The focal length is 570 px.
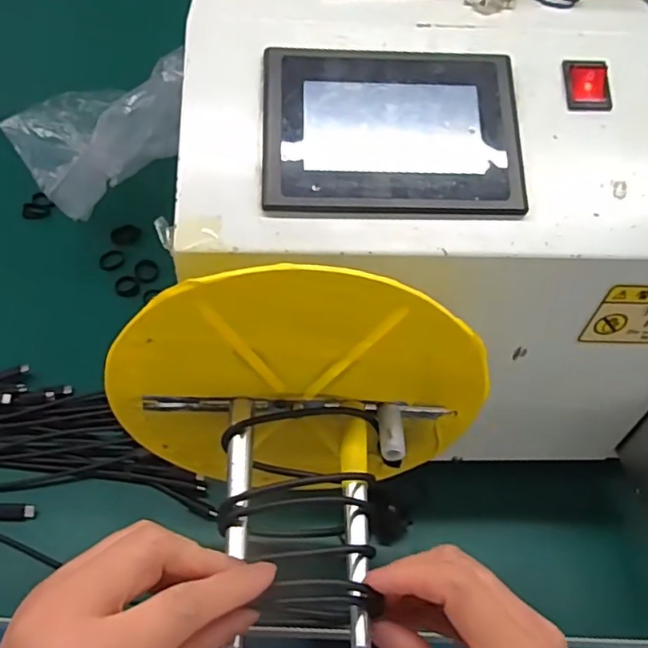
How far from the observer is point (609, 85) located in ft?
1.09

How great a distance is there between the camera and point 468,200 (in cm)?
30.2

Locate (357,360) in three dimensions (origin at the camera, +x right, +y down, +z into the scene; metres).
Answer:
(0.017, 0.018, 0.285)

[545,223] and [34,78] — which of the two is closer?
[545,223]

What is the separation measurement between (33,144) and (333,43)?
529mm

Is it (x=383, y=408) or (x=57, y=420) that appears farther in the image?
(x=57, y=420)

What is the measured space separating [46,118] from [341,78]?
1.821ft

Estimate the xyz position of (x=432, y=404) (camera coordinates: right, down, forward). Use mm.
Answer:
(59, 44, 310)

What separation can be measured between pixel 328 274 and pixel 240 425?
99mm

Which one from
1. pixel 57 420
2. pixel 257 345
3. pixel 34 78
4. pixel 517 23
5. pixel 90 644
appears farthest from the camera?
pixel 34 78

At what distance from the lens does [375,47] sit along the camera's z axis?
32.9cm

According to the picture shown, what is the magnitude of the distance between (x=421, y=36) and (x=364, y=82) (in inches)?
1.99

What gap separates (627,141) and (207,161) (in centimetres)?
23.2

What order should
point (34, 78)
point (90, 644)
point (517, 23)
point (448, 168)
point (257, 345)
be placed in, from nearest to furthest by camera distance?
1. point (90, 644)
2. point (257, 345)
3. point (448, 168)
4. point (517, 23)
5. point (34, 78)

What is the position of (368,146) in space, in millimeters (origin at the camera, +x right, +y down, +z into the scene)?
(24, -94, 306)

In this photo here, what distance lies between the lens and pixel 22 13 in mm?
1350

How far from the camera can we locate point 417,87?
320mm

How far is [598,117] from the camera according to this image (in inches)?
12.96

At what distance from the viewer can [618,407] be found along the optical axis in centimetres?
45.1

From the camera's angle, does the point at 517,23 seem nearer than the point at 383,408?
No

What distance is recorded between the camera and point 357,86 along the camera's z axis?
31.6 centimetres

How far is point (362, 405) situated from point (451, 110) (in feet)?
0.55

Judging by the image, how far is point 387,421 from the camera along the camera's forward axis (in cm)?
30.6
